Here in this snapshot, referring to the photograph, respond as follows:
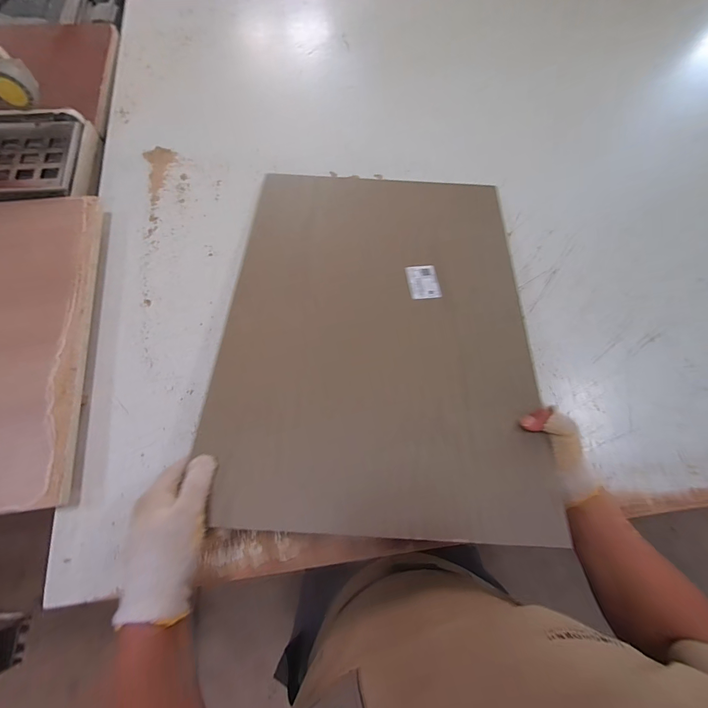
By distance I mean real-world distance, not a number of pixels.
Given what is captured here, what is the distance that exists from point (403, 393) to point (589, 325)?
1.161 ft

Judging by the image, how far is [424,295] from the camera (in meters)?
0.509

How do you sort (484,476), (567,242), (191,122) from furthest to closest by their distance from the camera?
1. (191,122)
2. (567,242)
3. (484,476)

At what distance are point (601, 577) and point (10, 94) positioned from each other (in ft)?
3.326

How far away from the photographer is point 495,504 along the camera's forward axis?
15.00 inches

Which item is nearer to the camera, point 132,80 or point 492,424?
point 492,424

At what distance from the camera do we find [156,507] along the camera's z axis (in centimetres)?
34.3

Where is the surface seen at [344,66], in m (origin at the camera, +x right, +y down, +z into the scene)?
(-0.020, -0.593, 0.729)

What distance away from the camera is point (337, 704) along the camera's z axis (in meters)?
0.246

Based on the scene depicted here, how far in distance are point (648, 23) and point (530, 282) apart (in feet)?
2.635

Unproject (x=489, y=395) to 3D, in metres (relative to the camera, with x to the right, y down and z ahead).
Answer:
(0.168, 0.051, 0.438)

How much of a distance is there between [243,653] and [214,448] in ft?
3.074

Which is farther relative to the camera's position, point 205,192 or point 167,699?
point 205,192

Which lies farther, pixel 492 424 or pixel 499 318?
pixel 499 318

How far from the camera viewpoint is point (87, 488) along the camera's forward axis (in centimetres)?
46.0

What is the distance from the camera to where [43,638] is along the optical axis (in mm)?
1091

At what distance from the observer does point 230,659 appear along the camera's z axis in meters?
0.996

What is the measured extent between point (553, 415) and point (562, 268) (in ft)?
1.018

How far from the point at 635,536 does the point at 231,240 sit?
676 mm

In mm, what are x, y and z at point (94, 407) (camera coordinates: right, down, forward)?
(-361, 74, 493)

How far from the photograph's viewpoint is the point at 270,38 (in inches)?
29.80

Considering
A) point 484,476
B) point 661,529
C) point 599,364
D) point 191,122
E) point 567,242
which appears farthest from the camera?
point 661,529

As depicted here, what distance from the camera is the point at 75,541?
44.1cm
